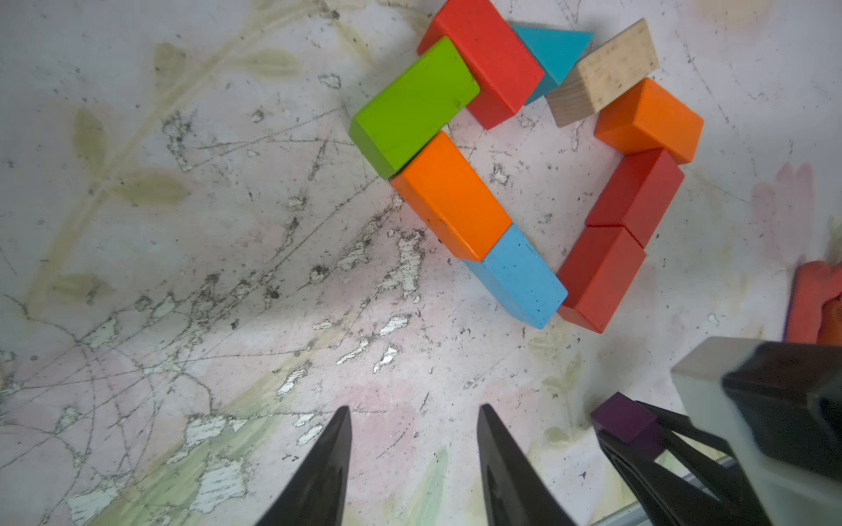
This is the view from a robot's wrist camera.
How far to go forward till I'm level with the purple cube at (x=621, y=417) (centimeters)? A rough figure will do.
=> 7 centimeters.
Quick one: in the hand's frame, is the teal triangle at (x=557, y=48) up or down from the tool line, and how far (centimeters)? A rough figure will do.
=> 11 centimeters up.
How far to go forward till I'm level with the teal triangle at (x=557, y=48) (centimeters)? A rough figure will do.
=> 13 centimeters.
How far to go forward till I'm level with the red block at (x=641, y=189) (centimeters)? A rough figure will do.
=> 12 centimeters.
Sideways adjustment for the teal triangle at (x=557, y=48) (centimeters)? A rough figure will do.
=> 8 centimeters right.
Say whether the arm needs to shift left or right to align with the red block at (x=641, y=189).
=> Right.
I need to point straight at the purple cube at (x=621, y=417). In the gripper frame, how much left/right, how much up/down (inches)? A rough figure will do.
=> 6 inches right, 4 inches down.
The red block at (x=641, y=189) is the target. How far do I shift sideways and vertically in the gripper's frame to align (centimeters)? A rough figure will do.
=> 14 centimeters right, 4 centimeters up.
